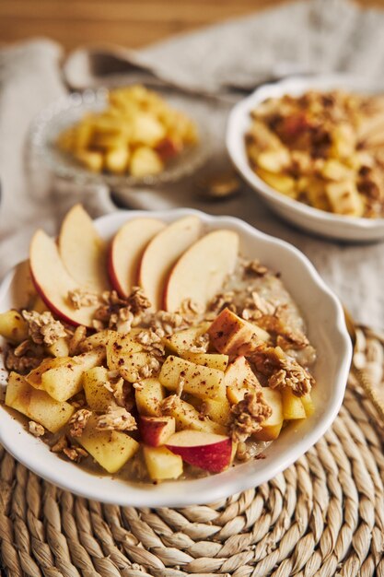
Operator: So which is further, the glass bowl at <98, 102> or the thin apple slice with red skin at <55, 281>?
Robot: the glass bowl
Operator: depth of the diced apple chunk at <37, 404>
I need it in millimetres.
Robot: 430 millimetres
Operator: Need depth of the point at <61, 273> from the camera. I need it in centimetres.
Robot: 48.6 centimetres
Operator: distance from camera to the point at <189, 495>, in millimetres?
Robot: 408 millimetres
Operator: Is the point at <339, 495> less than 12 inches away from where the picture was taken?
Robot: no
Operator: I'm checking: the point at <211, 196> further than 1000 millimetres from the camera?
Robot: no
